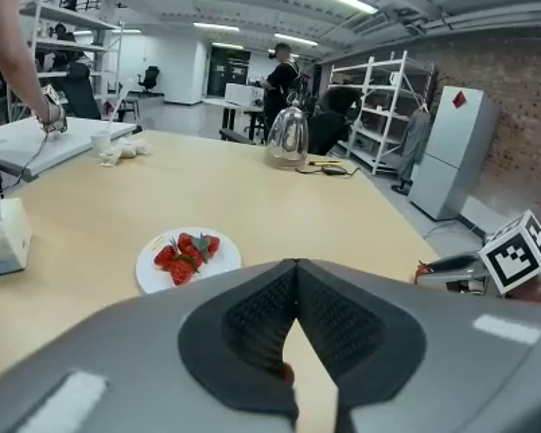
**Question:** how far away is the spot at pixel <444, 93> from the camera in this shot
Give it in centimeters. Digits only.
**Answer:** 146.9

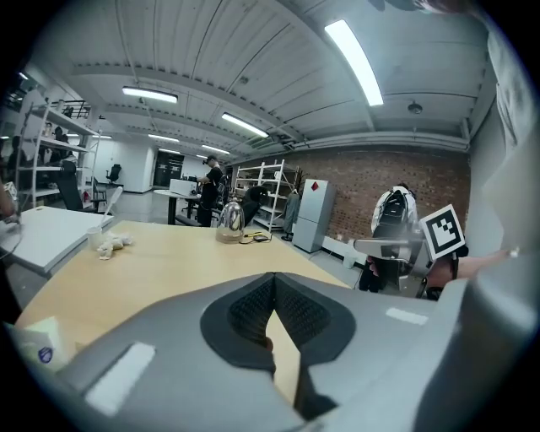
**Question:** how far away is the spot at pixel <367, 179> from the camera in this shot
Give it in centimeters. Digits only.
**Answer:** 216.1

